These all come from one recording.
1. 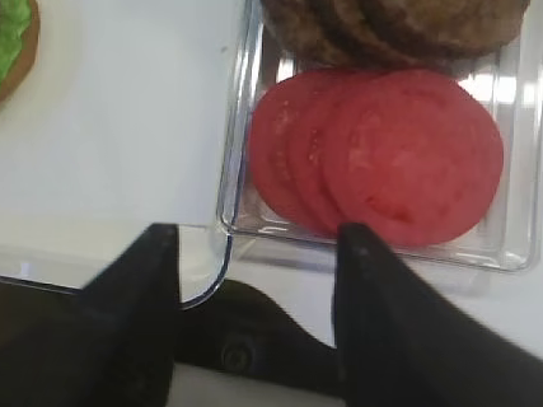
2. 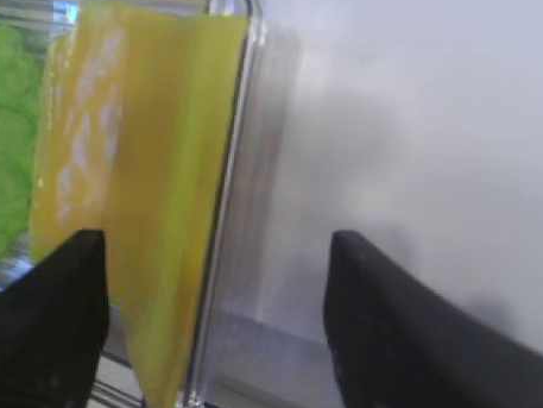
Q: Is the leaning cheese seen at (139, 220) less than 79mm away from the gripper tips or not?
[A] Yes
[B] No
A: A
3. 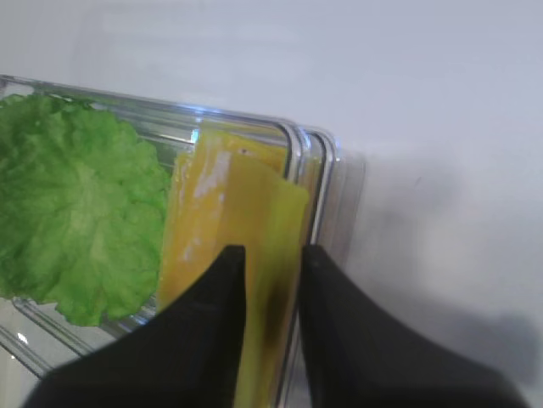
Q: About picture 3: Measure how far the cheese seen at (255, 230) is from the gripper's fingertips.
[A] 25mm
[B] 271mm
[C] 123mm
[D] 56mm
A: A
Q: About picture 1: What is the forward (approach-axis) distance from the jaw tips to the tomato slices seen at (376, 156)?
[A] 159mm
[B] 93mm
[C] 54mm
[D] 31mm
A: A
